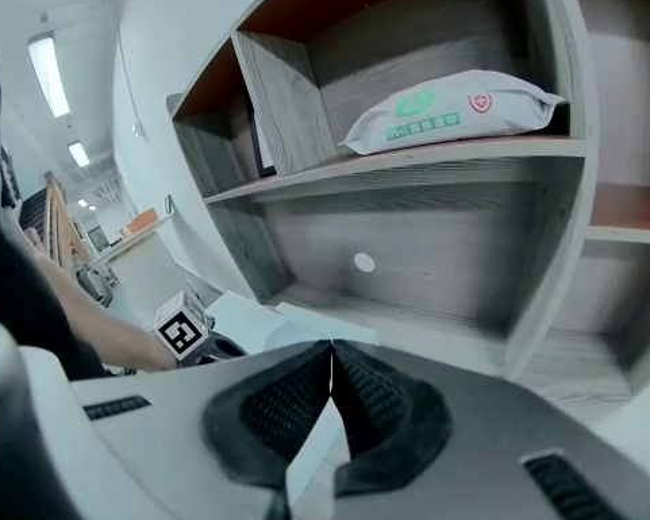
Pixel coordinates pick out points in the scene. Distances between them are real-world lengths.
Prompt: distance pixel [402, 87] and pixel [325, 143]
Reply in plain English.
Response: Between pixel [402, 87] and pixel [325, 143], the distance is 0.146 m.

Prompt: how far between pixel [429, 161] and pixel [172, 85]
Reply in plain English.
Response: From pixel [429, 161] to pixel [172, 85] it is 0.909 m.

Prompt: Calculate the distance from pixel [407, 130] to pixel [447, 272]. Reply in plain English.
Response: The estimated distance from pixel [447, 272] to pixel [407, 130] is 0.273 m.

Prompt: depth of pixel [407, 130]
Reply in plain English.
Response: Pixel [407, 130] appears at a camera distance of 0.153 m.

